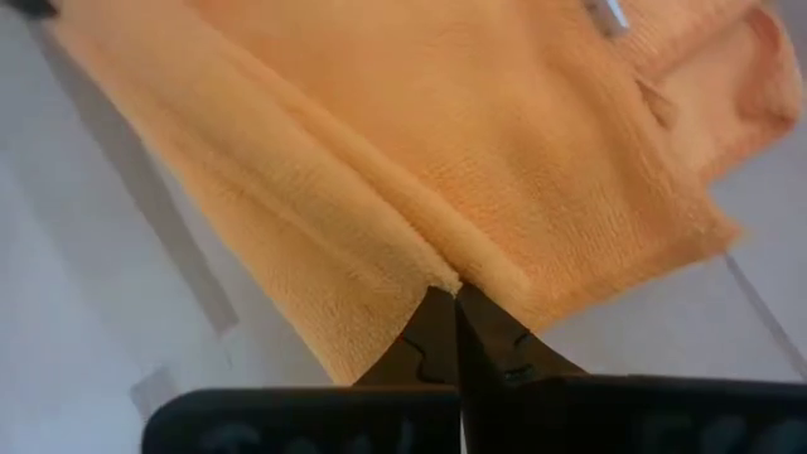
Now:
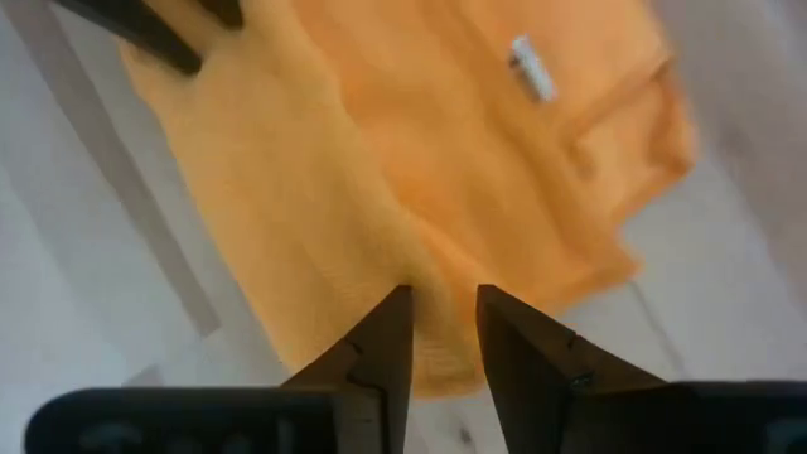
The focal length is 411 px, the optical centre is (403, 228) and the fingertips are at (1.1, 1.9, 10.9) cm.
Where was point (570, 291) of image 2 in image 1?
[649, 266]
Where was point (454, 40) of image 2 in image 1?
out of view
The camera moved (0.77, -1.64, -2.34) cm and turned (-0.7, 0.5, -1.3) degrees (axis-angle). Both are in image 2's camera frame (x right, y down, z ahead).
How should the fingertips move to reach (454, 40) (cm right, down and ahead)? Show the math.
Match in image 1: out of view, so can't triangulate
Depth by eye ≈ 13.7 cm
Right of the camera = (x − centre x) × depth / focal length = (454 − 403) × 13.7 / 411 = 1.7 cm
Down from the camera = (y − centre y) × depth / focal length = (40 − 228) × 13.7 / 411 = -6.3 cm
From the fingertips = (right, down, depth) − fingertips = (1.7, -6.3, 13.7) − (1.1, 1.9, 10.9) = (0.6, -8.2, 2.8) cm
Between the fingers? no
